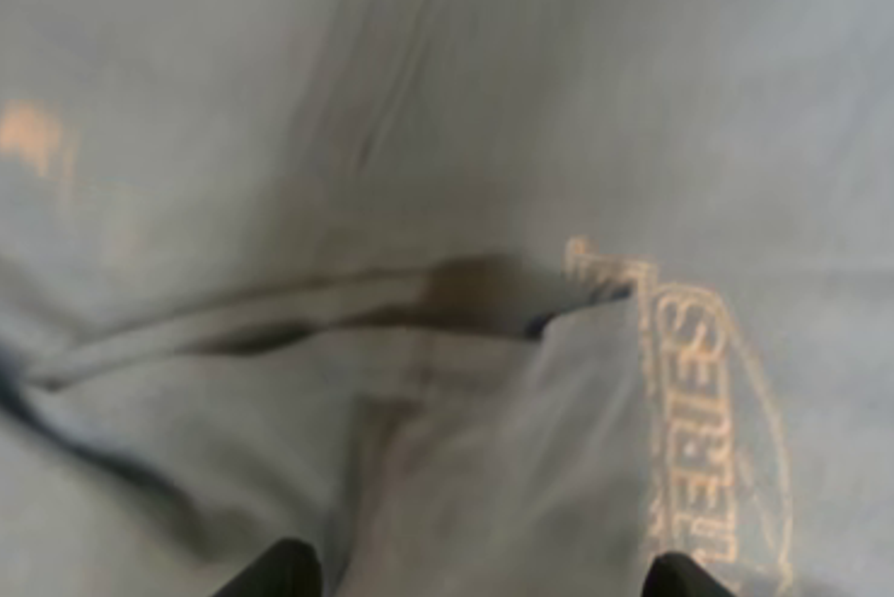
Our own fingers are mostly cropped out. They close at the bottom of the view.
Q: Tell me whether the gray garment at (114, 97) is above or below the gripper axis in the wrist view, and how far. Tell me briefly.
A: Roughly 39 millimeters up.
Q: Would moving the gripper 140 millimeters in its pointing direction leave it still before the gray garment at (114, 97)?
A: Nope.
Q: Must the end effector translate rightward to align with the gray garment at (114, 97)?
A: Nope.
